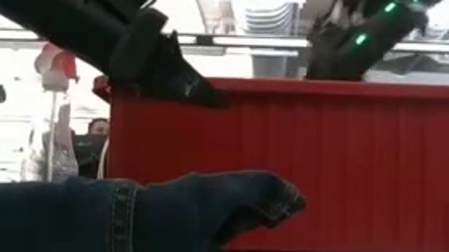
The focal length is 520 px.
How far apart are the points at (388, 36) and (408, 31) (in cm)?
3.0
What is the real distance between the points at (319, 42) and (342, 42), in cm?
7.6
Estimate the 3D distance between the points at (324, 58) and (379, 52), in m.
0.096
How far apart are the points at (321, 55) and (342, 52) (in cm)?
7.1
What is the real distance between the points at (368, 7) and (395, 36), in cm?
6.9
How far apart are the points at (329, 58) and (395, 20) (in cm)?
12.1
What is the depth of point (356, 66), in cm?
74.8
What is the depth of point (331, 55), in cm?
68.5
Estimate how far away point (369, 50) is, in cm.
74.0
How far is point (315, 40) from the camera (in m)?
0.698
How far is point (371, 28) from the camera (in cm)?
73.6
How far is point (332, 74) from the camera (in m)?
0.706
